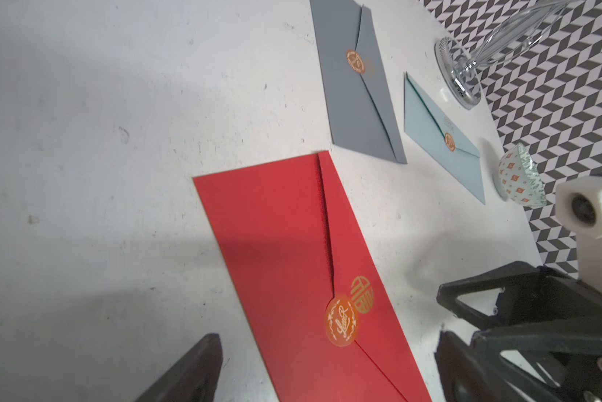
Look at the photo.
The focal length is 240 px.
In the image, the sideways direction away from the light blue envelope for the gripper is left.
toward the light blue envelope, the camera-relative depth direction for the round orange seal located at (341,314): farther
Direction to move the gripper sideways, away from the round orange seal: left.
